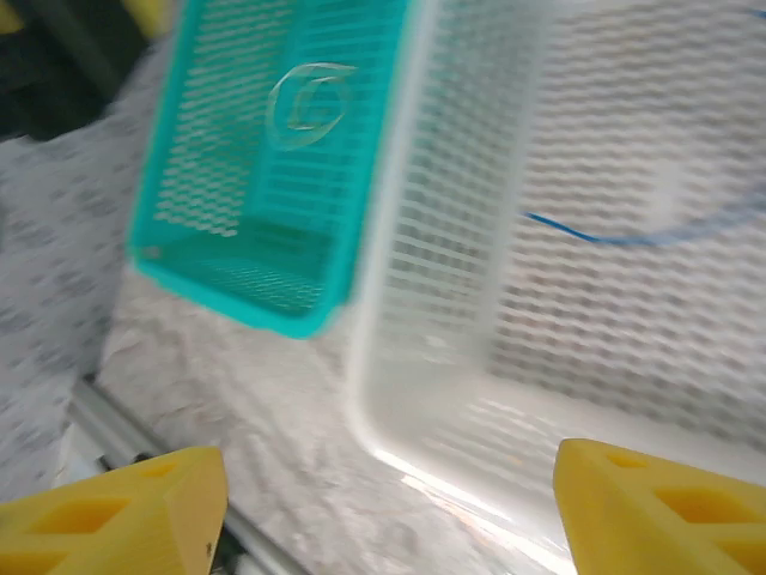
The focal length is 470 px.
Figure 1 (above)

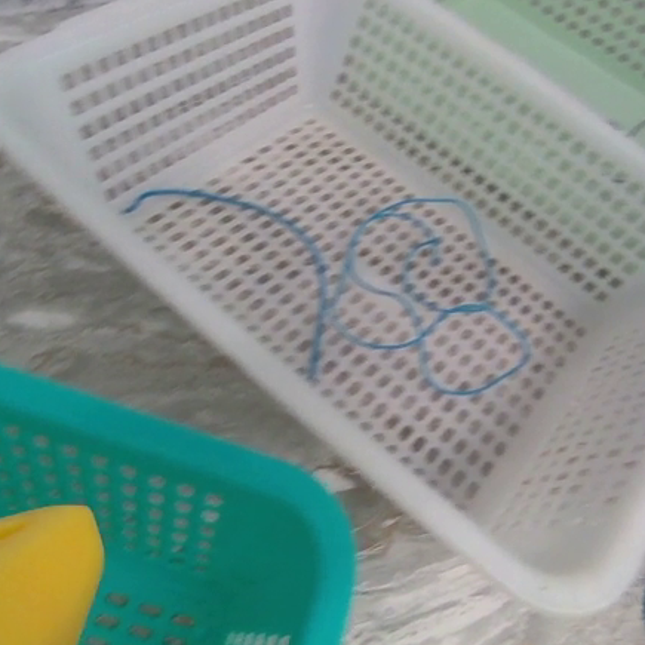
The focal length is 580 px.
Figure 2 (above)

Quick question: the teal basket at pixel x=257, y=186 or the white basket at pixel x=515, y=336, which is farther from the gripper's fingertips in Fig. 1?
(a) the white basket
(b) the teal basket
(b)
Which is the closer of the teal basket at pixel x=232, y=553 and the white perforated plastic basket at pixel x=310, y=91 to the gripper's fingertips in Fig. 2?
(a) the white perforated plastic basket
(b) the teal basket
(b)
